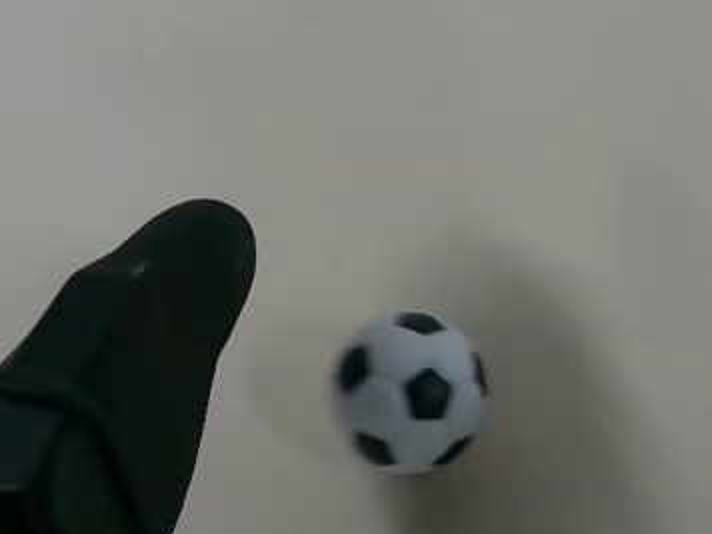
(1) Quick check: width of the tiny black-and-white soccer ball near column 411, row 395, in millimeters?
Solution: 21 millimetres
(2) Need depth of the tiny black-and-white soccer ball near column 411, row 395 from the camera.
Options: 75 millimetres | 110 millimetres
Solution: 110 millimetres
